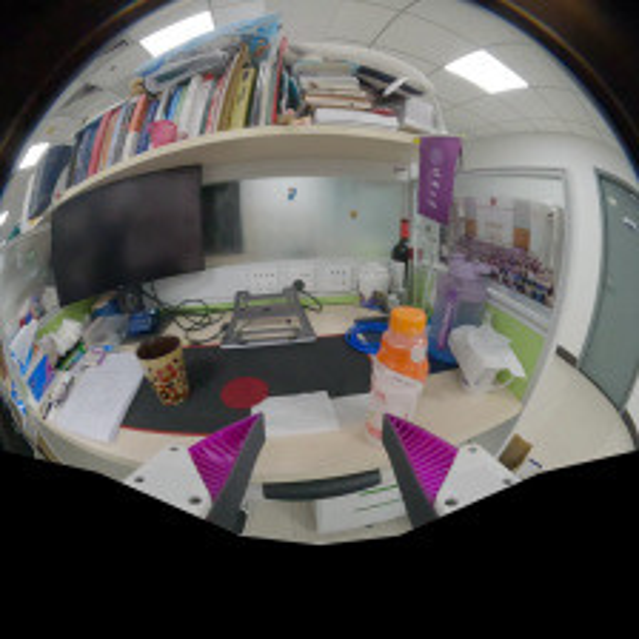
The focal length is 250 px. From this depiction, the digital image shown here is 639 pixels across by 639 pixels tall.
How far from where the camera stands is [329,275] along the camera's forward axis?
78.2 cm

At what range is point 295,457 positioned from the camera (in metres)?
0.303

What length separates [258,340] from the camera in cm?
58.4

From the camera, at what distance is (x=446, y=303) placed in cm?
43.9

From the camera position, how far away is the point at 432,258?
575 mm

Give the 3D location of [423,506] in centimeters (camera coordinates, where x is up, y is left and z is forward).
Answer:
(-6.6, -3.6, 6.2)

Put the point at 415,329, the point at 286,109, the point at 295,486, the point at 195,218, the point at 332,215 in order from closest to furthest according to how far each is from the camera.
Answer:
the point at 415,329
the point at 295,486
the point at 286,109
the point at 195,218
the point at 332,215

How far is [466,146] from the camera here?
1.668 feet

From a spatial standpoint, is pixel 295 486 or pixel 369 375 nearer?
pixel 295 486

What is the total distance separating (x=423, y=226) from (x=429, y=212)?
0.335 ft

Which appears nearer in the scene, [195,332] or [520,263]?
[520,263]

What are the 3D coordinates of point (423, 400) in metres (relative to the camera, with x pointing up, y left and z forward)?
(-0.147, -0.182, 0.399)

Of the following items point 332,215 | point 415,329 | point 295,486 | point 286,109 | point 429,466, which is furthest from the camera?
point 332,215

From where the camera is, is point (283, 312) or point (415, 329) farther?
point (283, 312)

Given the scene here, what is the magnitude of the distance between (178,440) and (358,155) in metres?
0.796

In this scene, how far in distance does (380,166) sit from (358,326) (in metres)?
0.522

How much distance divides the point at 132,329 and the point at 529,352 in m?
0.971

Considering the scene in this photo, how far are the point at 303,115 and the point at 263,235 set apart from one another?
396 mm

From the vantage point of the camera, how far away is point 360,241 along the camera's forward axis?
79.4 centimetres

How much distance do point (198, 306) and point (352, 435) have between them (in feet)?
2.118

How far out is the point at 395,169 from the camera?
2.263 feet

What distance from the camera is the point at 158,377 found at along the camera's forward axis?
13.13 inches

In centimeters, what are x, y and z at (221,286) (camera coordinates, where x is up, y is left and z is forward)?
(10.0, 31.7, 74.3)
